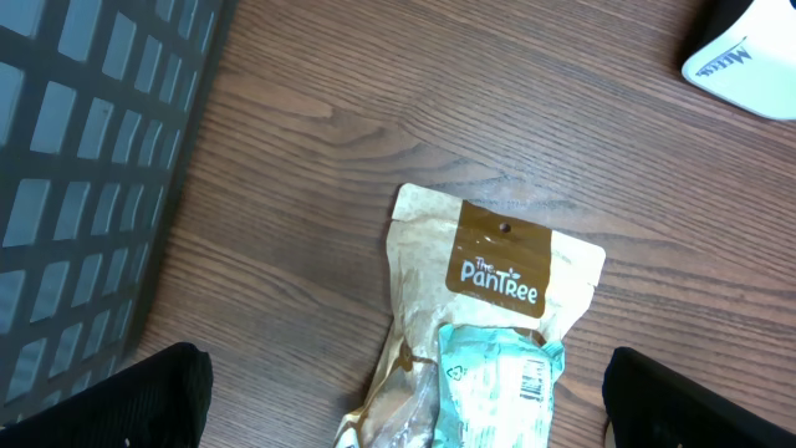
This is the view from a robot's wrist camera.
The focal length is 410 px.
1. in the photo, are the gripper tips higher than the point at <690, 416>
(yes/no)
Yes.
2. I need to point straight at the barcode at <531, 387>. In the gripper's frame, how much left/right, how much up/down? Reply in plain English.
To center the barcode at <531, 387> on the tool axis, the gripper moves 7.8 centimetres right and 11.7 centimetres down.
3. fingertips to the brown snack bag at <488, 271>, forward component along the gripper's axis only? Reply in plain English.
14.8 centimetres along the approach axis.
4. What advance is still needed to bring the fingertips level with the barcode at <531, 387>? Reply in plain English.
9.9 centimetres from the fingertips.
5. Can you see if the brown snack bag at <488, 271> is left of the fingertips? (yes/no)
No.
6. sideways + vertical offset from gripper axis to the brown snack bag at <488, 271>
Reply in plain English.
Move the gripper 5.7 centimetres right and 6.8 centimetres down.
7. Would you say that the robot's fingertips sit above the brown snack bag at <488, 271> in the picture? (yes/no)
No.
